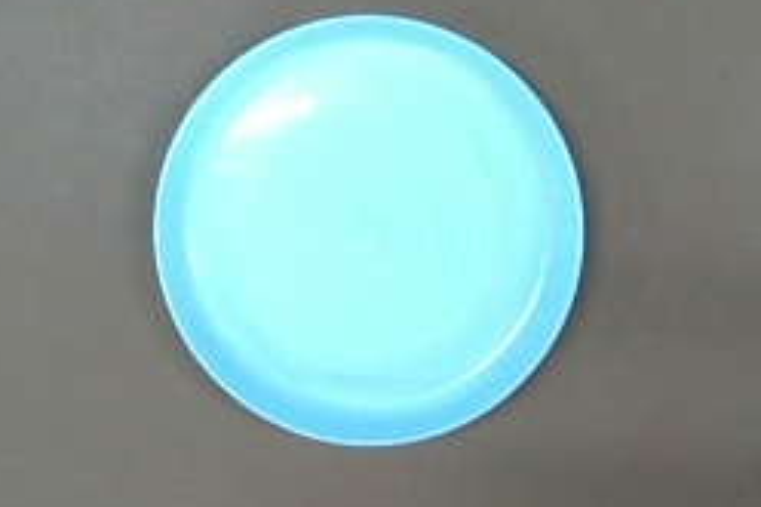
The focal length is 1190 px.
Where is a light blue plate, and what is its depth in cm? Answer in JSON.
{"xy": [369, 210], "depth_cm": 52.7}
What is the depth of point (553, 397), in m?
0.55
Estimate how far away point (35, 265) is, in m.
0.53
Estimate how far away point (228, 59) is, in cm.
52.1
